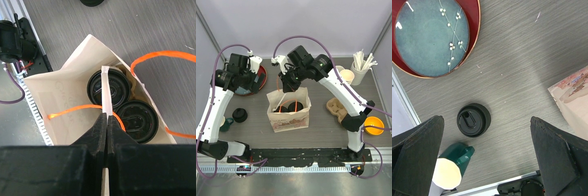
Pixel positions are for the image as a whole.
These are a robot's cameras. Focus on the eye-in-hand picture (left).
1. Which is farther out, point column 181, row 65 or point column 50, row 48?
A) point column 50, row 48
B) point column 181, row 65
A
2. Could you estimate how far point column 131, row 33 is from the camera?
A) 81.8 cm
B) 42.3 cm
C) 21.8 cm
D) 11.3 cm
B
3. Report the depth value at point column 84, row 46.
A) 19.2 cm
B) 11.0 cm
C) 3.6 cm
D) 6.3 cm
A
4. If I'm looking through this camera, how far away is point column 26, row 20?
A) 152.6 cm
B) 50.2 cm
C) 87.5 cm
D) 266.0 cm
B
5. depth from camera for point column 151, row 129
A) 42.8 cm
B) 20.4 cm
C) 14.1 cm
D) 29.5 cm
D
6. More than 70 cm between the camera and point column 171, row 101?
A) No
B) Yes
A
7. Can you measure point column 151, row 129 to point column 131, row 33?
A) 46.7 cm
B) 26.6 cm
B
